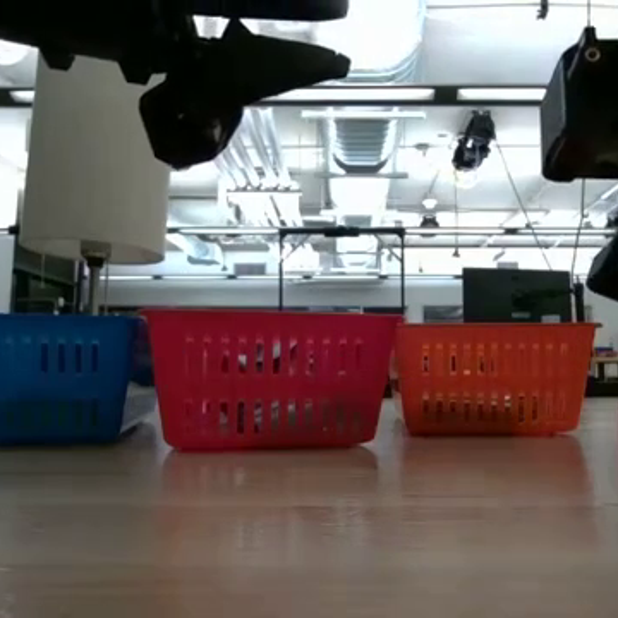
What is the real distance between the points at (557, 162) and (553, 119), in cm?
1.9
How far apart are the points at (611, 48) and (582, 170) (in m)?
0.06
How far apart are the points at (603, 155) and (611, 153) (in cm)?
0.3
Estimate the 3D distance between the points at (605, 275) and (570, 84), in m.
0.10
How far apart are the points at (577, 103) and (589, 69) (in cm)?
1.1
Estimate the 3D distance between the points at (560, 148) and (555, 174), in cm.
2.0
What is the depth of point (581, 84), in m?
0.20
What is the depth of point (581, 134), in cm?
20.4
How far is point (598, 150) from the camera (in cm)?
21.3
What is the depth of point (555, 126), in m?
0.21
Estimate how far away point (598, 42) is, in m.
0.19
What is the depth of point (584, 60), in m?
0.19
